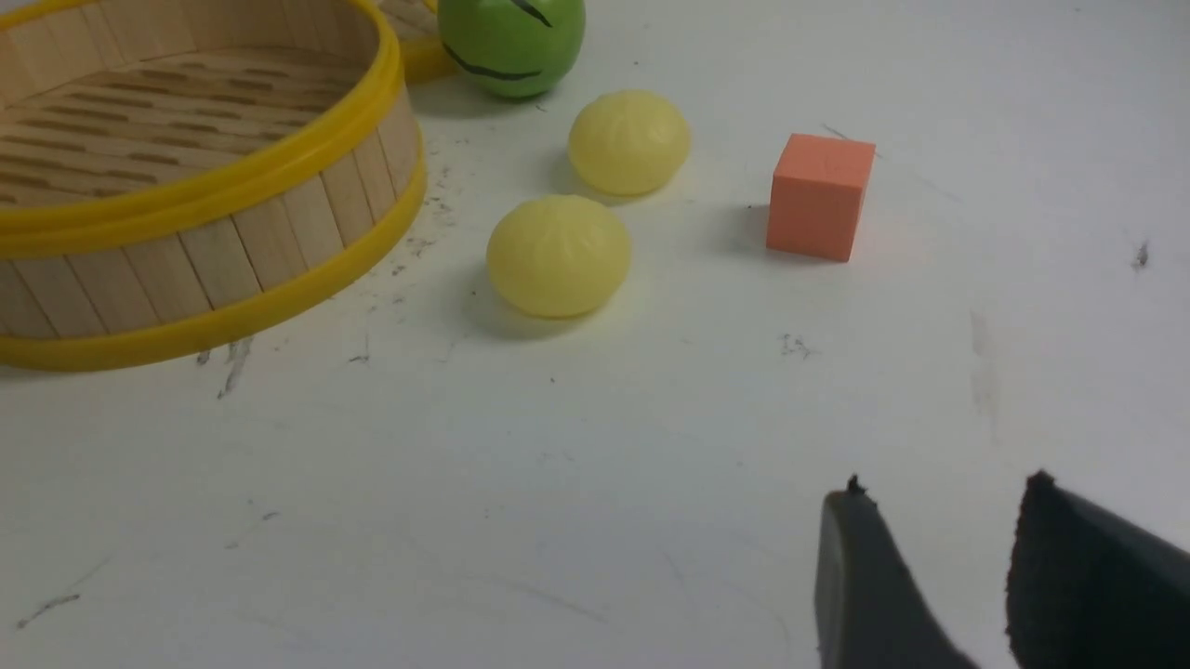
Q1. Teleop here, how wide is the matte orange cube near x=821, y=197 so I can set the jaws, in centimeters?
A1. around 3.5cm

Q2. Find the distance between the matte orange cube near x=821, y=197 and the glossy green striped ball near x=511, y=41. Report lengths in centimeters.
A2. around 17.9cm

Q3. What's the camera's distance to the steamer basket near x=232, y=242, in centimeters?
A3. around 30.0cm

